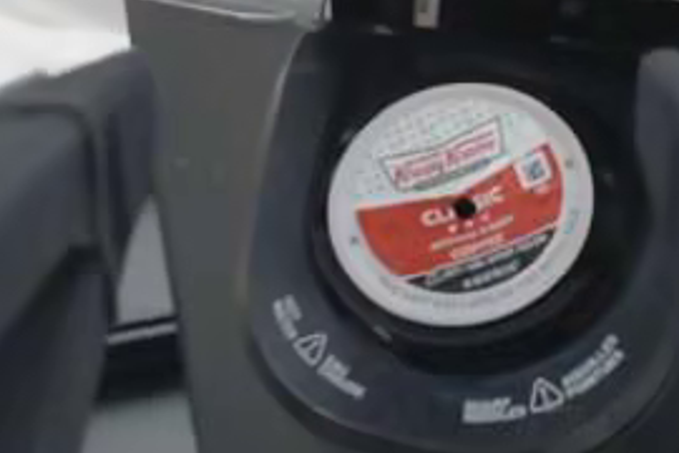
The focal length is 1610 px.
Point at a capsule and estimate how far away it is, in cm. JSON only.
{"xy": [458, 184], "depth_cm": 30.3}
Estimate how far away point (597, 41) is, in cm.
31.8
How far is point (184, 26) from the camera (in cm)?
39.5
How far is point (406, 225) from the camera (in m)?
0.303
